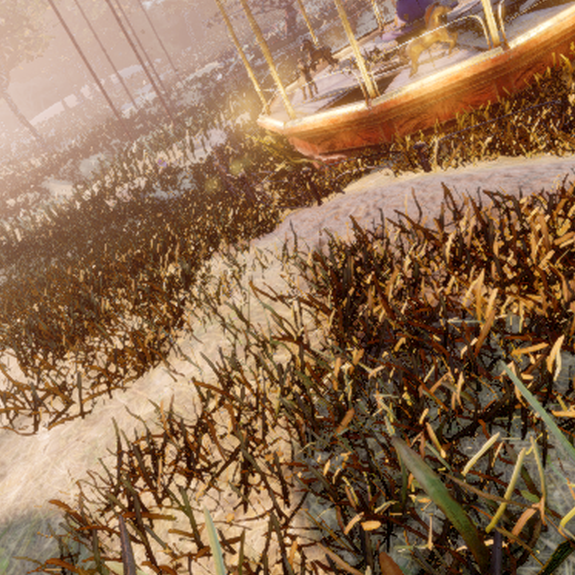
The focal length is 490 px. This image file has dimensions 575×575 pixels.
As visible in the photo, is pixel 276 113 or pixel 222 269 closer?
pixel 222 269

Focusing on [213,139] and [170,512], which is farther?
[213,139]

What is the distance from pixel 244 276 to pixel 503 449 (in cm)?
364

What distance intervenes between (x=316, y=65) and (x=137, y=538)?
45.8 feet

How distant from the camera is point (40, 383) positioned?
5.50 meters

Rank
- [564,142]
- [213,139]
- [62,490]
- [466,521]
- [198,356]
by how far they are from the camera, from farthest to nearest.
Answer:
[213,139]
[564,142]
[198,356]
[62,490]
[466,521]

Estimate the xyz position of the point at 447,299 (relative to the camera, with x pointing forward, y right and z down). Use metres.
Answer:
(3.82, 1.11, 0.07)

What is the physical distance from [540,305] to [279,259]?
293cm

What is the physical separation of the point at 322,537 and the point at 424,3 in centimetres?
1109

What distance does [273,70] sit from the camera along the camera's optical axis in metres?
9.54

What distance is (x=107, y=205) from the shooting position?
46.4ft

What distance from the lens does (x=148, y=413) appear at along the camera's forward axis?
4225 millimetres

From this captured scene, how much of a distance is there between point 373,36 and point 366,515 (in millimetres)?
14562

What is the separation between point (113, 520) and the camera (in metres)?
3.39

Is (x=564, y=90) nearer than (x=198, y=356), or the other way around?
(x=198, y=356)

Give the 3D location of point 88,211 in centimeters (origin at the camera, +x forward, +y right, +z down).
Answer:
(1426, -616, -233)

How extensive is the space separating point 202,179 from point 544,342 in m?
13.5

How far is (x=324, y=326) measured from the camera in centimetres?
437

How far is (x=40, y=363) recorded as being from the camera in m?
5.44

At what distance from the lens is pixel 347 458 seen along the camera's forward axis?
2.90m

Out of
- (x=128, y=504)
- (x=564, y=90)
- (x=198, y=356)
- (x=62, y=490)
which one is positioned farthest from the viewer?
(x=564, y=90)

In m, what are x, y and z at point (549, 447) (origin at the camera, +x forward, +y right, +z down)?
(2.57, 1.17, 0.73)

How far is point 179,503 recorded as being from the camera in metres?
3.12
